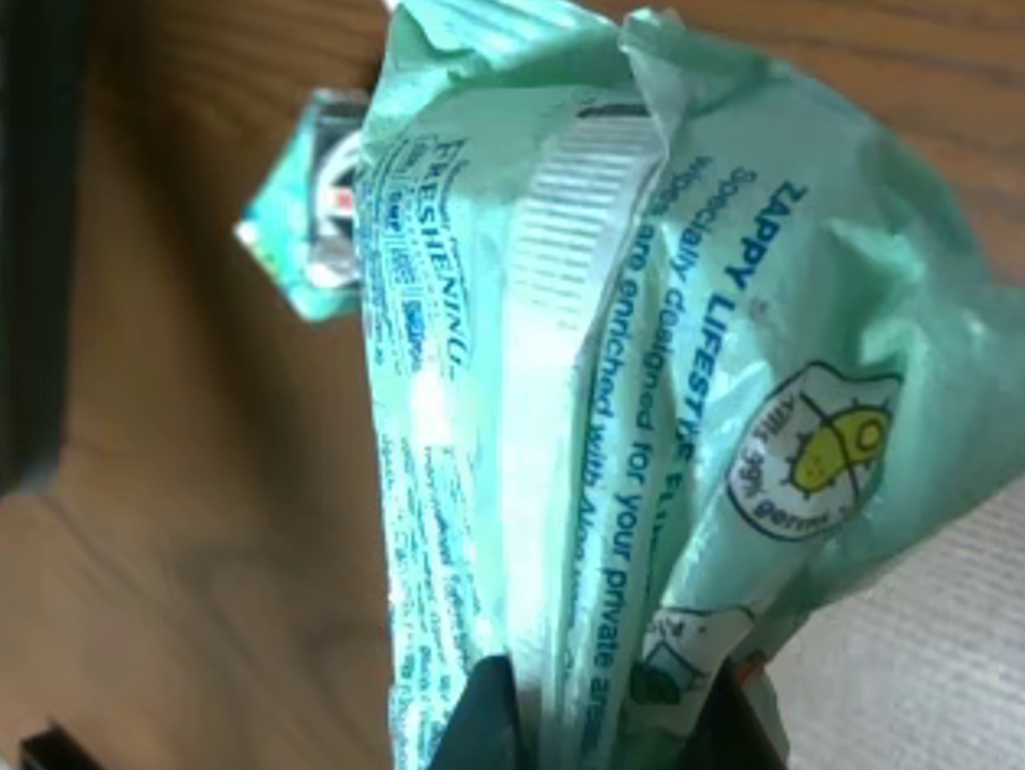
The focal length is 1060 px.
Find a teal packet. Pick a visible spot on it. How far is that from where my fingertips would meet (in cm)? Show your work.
Where the fingertips would meet: at (569, 736), depth ≈ 9.5 cm
Teal packet: at (295, 226), depth ≈ 39.3 cm
Ahead = object depth - fingertip depth = 39.3 - 9.5 = 29.8 cm
Right of the fingertips ≈ -10.2 cm
Down from the fingertips ≈ -8.0 cm
Total distance = √(ahead² + right² + down²) = √(29.8² + (-10.2)² + (-8.0)²) = 32.5 cm
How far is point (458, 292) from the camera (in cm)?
9.2
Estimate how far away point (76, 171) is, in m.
0.556
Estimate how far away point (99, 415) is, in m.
0.570
